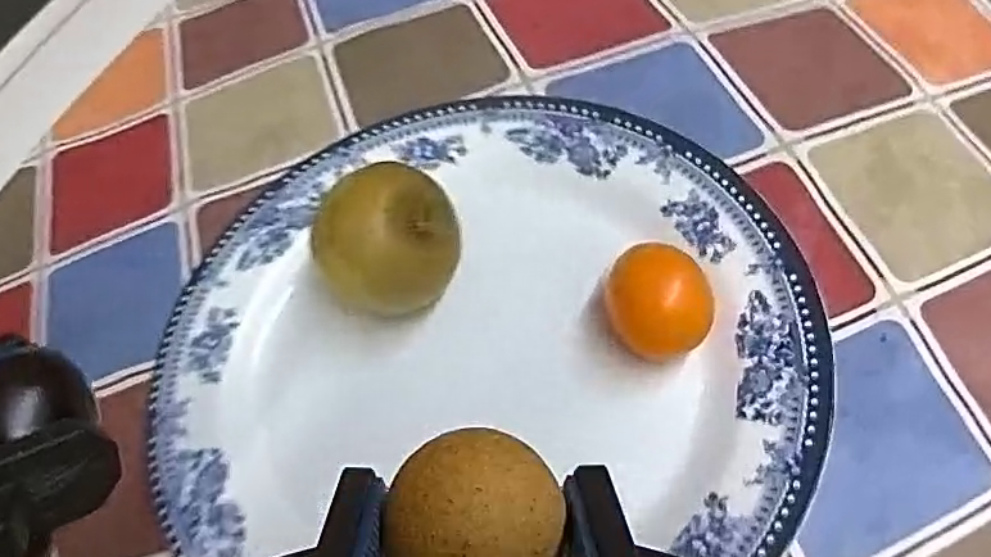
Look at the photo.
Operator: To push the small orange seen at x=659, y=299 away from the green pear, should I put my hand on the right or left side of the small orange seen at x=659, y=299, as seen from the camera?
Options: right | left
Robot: left
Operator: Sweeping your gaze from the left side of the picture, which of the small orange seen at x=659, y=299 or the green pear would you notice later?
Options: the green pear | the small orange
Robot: the small orange
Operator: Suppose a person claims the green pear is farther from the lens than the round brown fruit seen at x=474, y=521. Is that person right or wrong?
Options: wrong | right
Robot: right
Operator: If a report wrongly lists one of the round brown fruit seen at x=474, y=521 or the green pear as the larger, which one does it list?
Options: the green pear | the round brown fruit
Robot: the round brown fruit
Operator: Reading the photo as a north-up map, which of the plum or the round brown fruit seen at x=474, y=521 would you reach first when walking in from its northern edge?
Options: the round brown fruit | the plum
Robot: the plum
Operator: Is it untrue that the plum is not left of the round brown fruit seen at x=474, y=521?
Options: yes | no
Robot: yes
